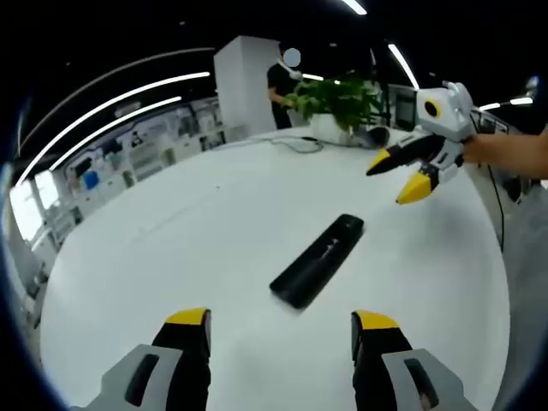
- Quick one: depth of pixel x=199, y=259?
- 0.225 m
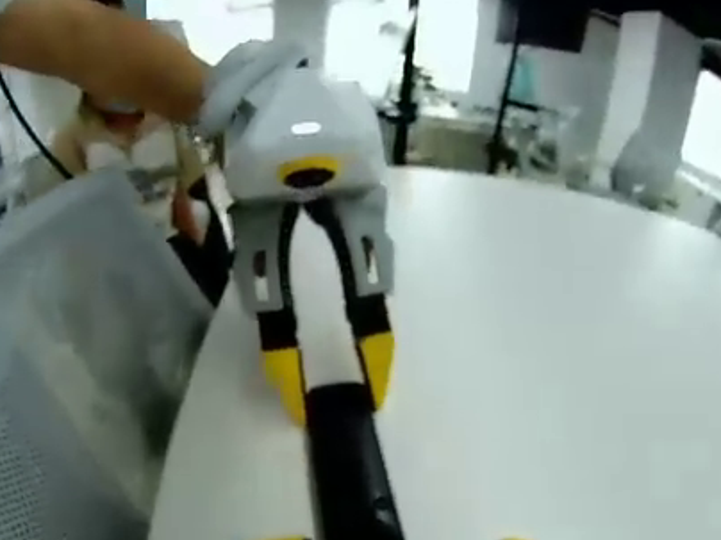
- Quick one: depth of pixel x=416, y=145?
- 2.226 m
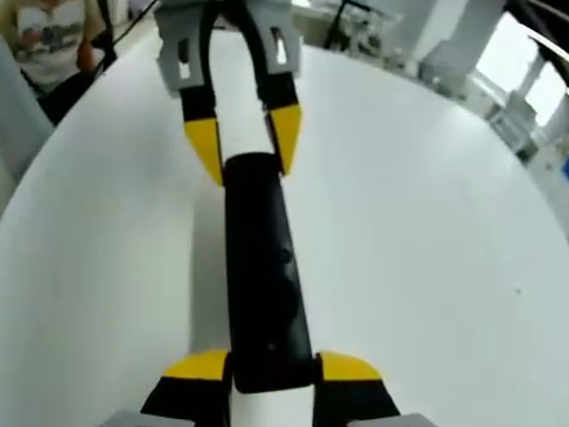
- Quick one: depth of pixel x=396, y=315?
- 0.203 m
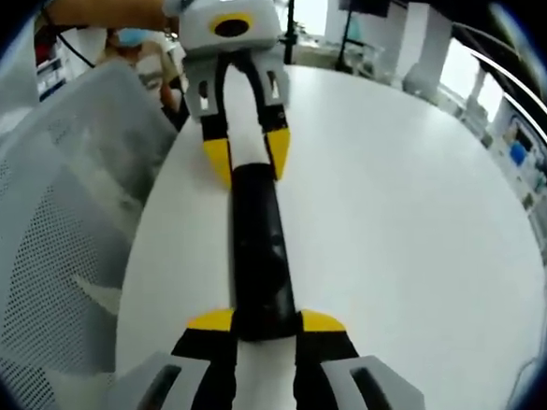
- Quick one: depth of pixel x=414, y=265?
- 0.148 m
